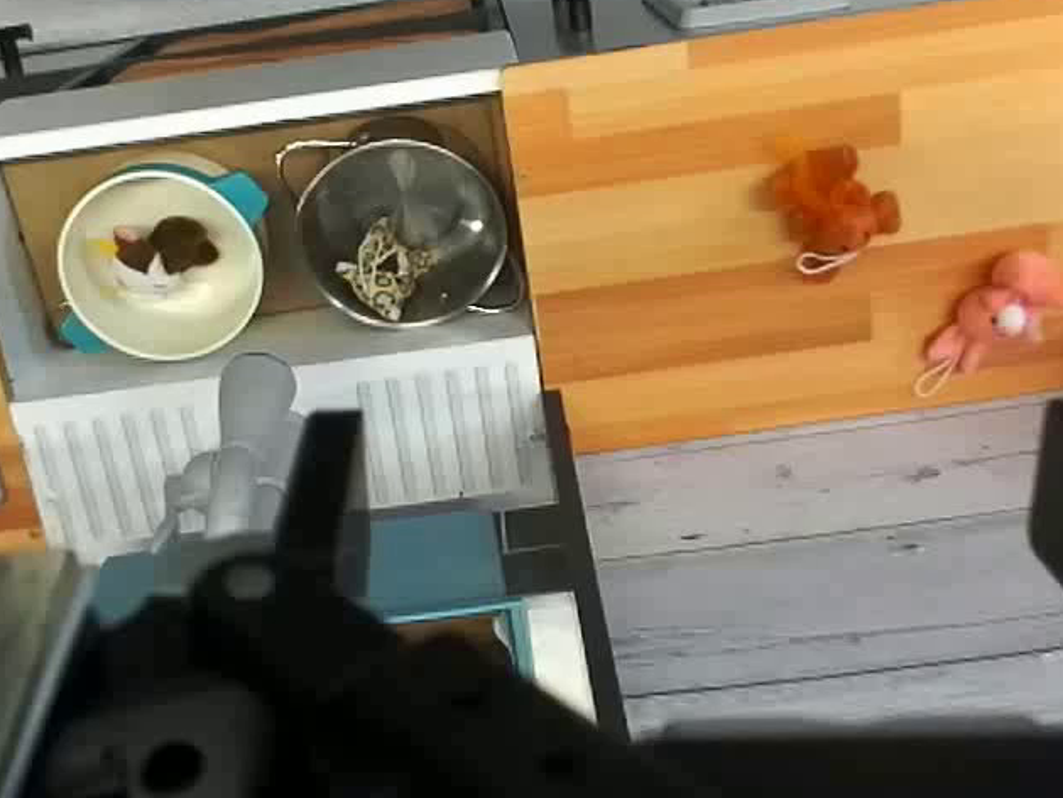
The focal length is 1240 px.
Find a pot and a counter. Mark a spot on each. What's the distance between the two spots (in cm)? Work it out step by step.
Pot: pixel (193, 328), depth ≈ 78.5 cm
Counter: pixel (673, 289), depth ≈ 72.2 cm
Gap in the image plane ≈ 29.6 cm
Depth gap = 78.5 − 72.2 = 6.3 cm
Straight-line distance = √(gap in the image plane² + depth gap²) = √(29.6² + 6.3²) = 30.3 cm
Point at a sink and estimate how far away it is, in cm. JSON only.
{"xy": [237, 103], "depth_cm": 72.2}
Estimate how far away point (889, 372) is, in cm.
74.5
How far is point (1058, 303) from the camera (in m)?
0.714
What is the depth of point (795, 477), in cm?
71.3
